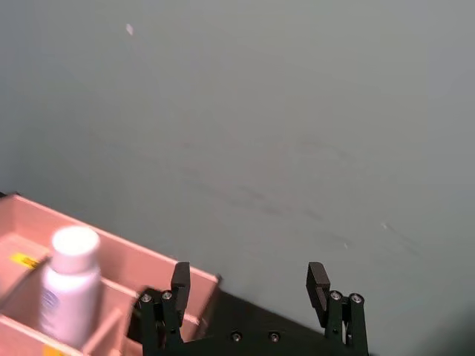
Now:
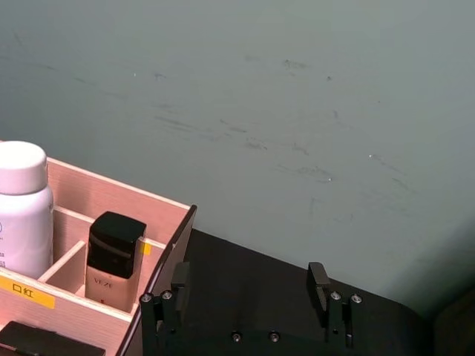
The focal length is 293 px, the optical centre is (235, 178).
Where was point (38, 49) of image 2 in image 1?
[85, 122]
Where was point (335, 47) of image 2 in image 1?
[350, 126]
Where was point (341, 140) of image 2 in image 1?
[358, 208]
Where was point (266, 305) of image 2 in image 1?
out of view
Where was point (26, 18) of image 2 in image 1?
[77, 98]
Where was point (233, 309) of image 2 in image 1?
out of view
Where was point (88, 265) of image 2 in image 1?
[126, 337]
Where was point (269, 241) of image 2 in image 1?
[289, 302]
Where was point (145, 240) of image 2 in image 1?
hidden
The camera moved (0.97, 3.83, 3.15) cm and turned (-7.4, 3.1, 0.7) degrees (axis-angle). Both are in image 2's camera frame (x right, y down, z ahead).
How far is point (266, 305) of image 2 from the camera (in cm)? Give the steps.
Match in image 1: out of view, so can't triangulate
Depth by eye ≈ 38.3 cm
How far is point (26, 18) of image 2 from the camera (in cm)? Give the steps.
Match in image 1: (77, 98)
Lens distortion: small
With the camera's turn undone = (77, 98) rotated by (7.4, -3.1, -0.7) degrees = (47, 54)
Shift in y = 54 - 18 = 36 px
Pixels from centre = 54 - 178 = -124 px
Depth = (focal length · move down - pixels from centre · move ahead) / shift = (293 · 3.83 - (-124) · 3.15) / 36 = (1122.19 - (-390.6)) / 36 = 1512.79 / 36 = 42.0 cm
